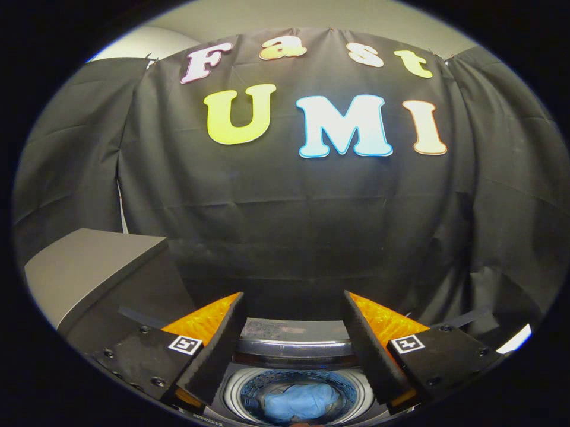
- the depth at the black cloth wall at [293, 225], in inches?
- 29.6 in
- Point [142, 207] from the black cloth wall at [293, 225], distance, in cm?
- 70.5 cm
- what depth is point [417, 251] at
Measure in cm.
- 68.5 cm
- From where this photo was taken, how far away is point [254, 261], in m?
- 0.798 m
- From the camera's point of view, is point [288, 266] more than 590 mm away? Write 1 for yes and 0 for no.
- 1
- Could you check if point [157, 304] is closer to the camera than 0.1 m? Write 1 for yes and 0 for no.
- 0
